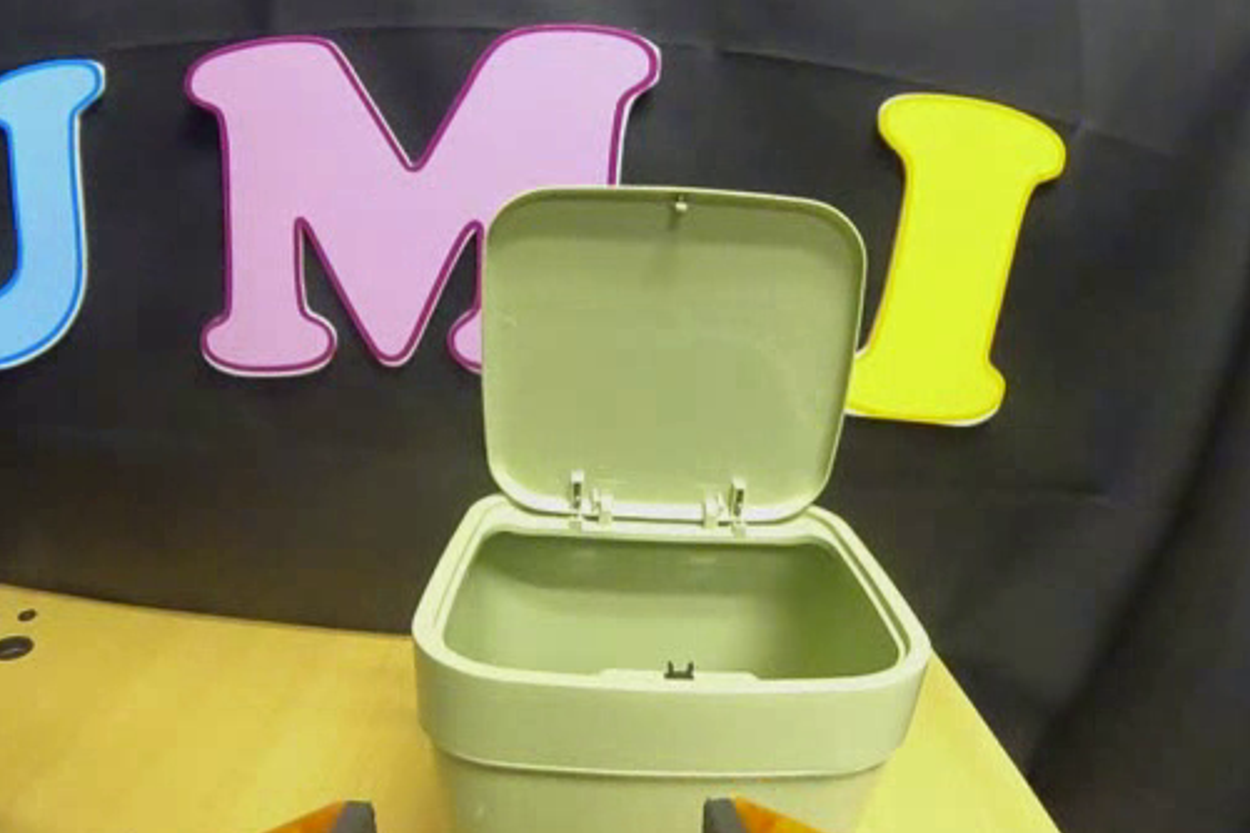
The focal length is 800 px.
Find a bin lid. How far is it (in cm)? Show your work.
Location: (664, 290)
Opposite edges: (482, 346), (851, 359)
Span in the image = √((851 − 482)² + (359 − 346)²) = 369 px
True span ≈ 19.3 cm
Distance from the camera = focal length × true span / span in the image = 800 × 19.3 / 369 = 41.8 cm
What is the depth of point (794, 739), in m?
0.26
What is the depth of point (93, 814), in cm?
50.6
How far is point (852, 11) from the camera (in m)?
0.46
